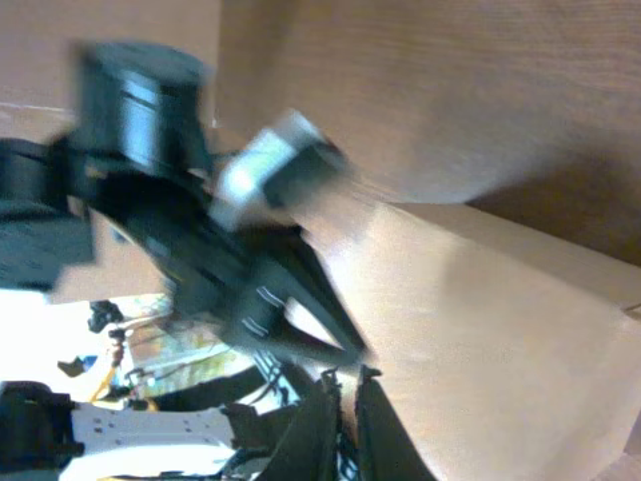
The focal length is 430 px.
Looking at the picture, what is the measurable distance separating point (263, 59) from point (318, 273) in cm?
57.6

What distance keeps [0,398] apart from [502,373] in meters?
0.416

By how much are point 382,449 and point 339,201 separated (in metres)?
0.513

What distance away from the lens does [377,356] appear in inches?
13.80

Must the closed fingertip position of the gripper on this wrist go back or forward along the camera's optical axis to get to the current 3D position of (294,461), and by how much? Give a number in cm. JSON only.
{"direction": "back", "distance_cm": 3.5}

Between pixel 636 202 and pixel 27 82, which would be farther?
pixel 27 82

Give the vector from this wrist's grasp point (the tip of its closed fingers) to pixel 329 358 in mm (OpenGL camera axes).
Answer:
(-1, -32, -149)

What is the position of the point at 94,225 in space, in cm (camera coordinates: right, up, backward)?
(-13.0, 0.9, -25.9)

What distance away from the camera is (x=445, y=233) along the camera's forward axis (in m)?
0.290

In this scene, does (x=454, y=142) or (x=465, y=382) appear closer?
(x=465, y=382)

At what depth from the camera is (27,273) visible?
262mm

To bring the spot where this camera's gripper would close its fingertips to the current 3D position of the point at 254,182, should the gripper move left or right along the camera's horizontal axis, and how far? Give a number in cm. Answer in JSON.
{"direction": "left", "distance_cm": 4.1}

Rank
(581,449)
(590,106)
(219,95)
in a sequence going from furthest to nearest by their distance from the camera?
(219,95), (590,106), (581,449)

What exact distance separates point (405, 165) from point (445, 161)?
2.22 inches

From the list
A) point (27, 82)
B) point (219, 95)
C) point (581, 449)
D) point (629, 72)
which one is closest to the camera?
point (581, 449)

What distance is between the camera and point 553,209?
323 millimetres

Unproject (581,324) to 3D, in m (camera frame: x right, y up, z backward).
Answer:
(0.133, -0.043, -0.212)

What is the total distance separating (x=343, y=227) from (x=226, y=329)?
331 mm

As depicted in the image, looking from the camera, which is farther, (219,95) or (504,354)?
(219,95)

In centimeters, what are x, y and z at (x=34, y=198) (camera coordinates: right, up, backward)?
(-15.4, 2.3, -24.3)

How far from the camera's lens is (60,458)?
396 millimetres

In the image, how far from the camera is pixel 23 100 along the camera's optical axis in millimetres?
797

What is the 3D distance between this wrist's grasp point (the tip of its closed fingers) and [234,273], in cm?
15.6

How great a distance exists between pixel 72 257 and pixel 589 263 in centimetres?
31.7

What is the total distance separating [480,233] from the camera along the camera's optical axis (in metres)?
0.294

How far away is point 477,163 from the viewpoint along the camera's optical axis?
14.94 inches

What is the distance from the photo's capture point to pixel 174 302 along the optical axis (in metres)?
0.238
